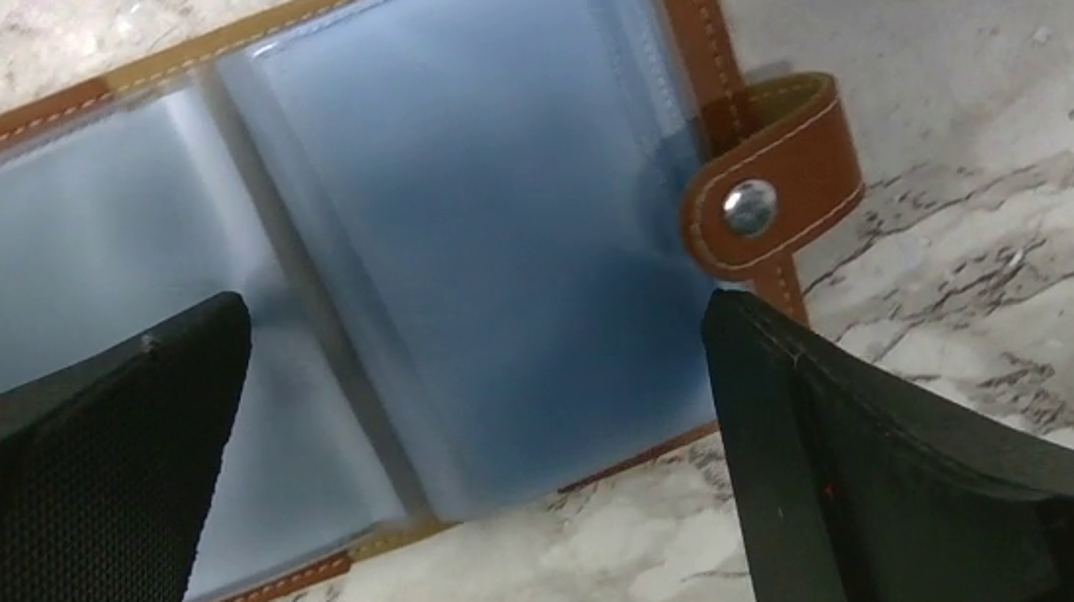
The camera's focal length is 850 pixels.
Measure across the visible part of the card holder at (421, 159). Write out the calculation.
Physical span ≈ 10.4 cm
Opposite edges: (247, 19), (445, 526)
Span in the image = √((445 − 247)² + (526 − 19)²) = 544 px
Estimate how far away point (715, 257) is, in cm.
13.8
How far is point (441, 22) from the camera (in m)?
0.14
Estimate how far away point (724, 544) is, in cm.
18.0
